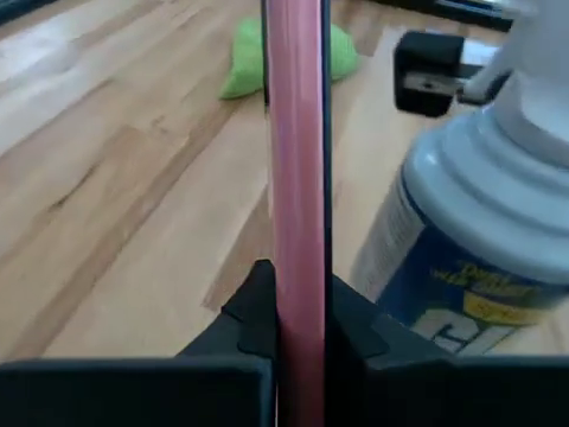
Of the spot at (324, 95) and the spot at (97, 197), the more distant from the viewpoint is the spot at (97, 197).
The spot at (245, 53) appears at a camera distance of 0.449 m.
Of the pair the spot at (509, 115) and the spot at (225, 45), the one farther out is the spot at (225, 45).
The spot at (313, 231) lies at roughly 0.069 m from the camera.
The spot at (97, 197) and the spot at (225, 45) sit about 0.309 m from each other.
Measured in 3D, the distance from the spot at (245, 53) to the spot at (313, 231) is 0.428 m.
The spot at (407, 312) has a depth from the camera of 0.163 m.
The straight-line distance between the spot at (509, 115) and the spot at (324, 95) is 0.097 m.
